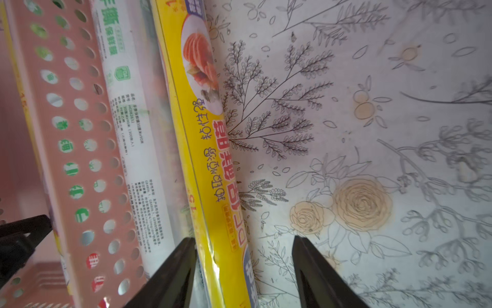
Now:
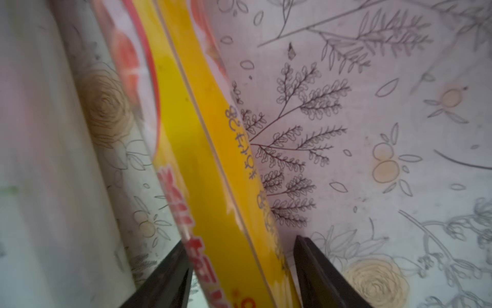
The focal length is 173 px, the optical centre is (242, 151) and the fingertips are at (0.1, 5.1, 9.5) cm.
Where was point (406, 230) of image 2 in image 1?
[385, 155]
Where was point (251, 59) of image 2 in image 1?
[268, 45]
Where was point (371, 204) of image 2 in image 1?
[355, 136]
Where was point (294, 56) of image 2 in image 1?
[295, 39]
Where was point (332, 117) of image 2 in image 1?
[323, 76]
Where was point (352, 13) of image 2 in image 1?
[332, 8]
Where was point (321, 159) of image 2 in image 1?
[316, 105]
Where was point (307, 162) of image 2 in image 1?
[306, 108]
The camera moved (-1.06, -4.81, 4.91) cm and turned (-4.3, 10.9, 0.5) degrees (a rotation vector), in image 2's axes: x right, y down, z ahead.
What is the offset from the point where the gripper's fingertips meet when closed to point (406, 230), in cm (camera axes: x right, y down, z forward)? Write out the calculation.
Match in image 1: (385, 155)
Lens distortion: small
Without the rotation = (385, 155) rotated by (4.3, -10.9, -0.5) degrees = (337, 141)
Disparity in y = 141 − 230 = -89 px
Pixels from centre = 141 − 151 = -10 px
Depth = (focal length × move down − pixels from centre × move ahead) ÷ disparity = (173 × (-4.81) − (-10) × 4.91) ÷ (-89) = (-832.13 − (-49.1)) ÷ (-89) = -783.03 ÷ (-89) = 8.8 cm
Right of the camera ≈ 8.4 cm
Down from the camera ≈ 3.8 cm
Offset = (right, down, depth) − fingertips = (8.4, 3.8, 8.8) − (0.1, 5.1, 9.5) = (8.3, -1.3, -0.7) cm
Between the fingers? no
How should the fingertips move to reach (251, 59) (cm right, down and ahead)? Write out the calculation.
Match in image 1: (268, 45)
Lens distortion: small, but non-square pixels can throw off triangulation
Depth ≈ 8.7 cm
Right of the camera ≈ 0.4 cm
Down from the camera ≈ -4.3 cm
Offset = (right, down, depth) − fingertips = (0.4, -4.3, 8.7) − (0.1, 5.1, 9.5) = (0.3, -9.4, -0.8) cm
Between the fingers? no
